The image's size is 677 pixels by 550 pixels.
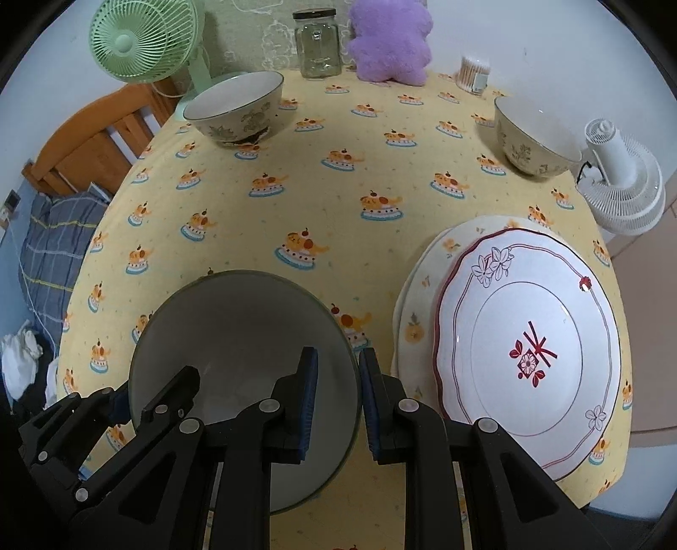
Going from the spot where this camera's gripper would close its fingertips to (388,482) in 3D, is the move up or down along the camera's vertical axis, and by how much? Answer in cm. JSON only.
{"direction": "down", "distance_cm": 9.5}

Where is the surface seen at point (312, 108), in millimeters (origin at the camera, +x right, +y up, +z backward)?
(-33, 254, -301)

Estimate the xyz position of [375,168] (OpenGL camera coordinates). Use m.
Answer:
(0.040, 0.125, -0.245)

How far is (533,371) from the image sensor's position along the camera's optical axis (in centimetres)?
13.8

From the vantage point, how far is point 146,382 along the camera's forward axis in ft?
0.37

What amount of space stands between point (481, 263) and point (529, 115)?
0.28 meters

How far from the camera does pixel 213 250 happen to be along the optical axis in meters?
0.22

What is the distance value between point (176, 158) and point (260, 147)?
0.14 metres

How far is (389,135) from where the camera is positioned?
0.27 m

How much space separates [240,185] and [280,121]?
0.13 metres

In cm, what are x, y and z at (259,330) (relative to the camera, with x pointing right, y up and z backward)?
(-4.3, -2.2, -14.0)

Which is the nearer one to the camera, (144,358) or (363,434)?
(144,358)

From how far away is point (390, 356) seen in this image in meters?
0.18

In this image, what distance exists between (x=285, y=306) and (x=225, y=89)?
0.32 meters

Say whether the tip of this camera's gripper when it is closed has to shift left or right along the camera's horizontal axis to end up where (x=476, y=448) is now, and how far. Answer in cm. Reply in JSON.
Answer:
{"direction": "right", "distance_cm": 4.0}

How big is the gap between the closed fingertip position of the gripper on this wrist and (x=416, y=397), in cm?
4.7

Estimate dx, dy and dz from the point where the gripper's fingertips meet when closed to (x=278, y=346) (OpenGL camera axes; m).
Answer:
(-0.033, 0.005, -0.010)

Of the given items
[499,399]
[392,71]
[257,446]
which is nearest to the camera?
[257,446]

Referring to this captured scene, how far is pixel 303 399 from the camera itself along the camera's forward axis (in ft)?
0.27

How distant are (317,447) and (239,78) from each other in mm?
403

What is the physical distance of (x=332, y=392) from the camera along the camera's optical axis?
11.8 centimetres

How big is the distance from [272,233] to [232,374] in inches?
5.01

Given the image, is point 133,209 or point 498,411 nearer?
point 498,411

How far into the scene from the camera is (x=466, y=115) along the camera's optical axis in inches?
11.41

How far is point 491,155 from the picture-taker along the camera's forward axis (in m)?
0.25

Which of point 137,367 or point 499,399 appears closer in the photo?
point 137,367

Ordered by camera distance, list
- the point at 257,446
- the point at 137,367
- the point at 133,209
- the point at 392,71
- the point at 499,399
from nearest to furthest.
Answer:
the point at 257,446 < the point at 137,367 < the point at 499,399 < the point at 133,209 < the point at 392,71
